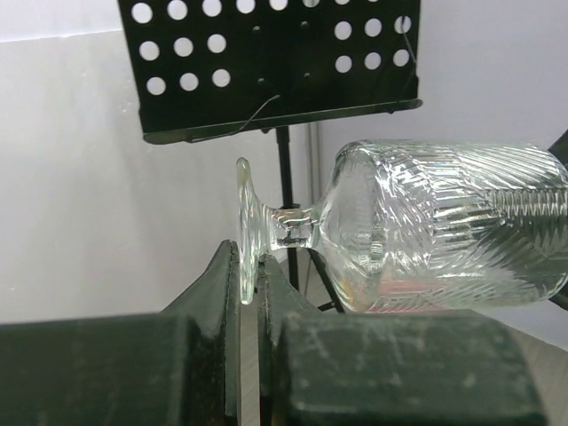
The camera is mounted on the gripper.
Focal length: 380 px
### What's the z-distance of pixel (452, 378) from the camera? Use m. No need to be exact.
I'd estimate 0.03 meters.

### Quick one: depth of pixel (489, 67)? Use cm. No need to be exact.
It's about 65 centimeters away.

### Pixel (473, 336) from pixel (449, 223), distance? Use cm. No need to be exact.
10 centimeters

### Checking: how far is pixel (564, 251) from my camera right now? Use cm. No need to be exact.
Roughly 13 centimeters from the viewpoint.

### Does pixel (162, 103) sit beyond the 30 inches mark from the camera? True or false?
false

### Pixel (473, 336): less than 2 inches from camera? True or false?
true

